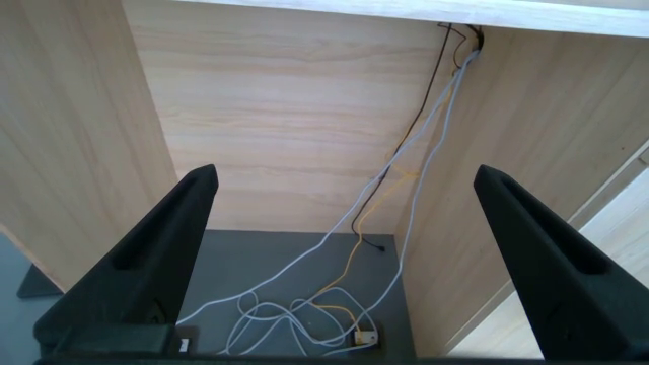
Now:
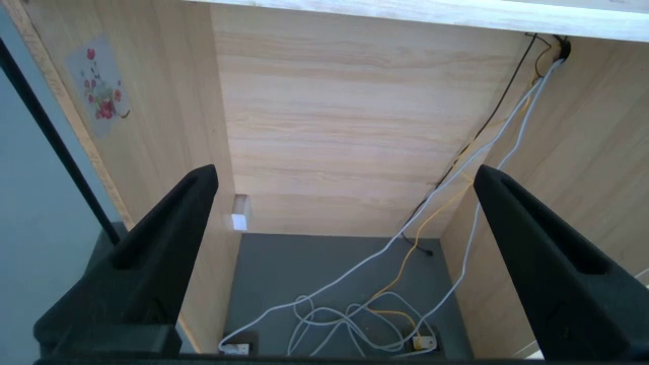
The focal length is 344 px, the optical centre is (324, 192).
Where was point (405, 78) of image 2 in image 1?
[327, 71]
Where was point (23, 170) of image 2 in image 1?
out of view
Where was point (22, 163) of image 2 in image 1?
out of view
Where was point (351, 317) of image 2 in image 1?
[294, 312]
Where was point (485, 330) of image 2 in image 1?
[423, 325]
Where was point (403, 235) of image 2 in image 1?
[353, 231]
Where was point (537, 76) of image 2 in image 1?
[456, 67]
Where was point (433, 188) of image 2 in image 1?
[378, 183]
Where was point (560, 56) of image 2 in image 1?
[477, 47]
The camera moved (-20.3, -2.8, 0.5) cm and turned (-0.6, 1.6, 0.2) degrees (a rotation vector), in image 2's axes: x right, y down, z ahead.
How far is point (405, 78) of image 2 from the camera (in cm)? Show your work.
Same point in image 1: (327, 71)
Lens distortion: small
Corrected for the turn = (327, 71) rotated by (0.6, -1.6, -0.2) degrees = (317, 67)
Shift in x = 317 - 405 = -88 px
Pixels from centre = 317 - 324 = -7 px
Depth = (focal length × move right - pixels from centre × move ahead) / shift = (344 × (-20.3) - (-7) × 0.5) / (-88) = (-6983.2 - (-3.5)) / (-88) = -6979.7 / (-88) = 79.3 cm
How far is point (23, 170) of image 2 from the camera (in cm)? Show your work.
Same point in image 1: out of view, so can't triangulate
Depth by eye ≈ 136.4 cm
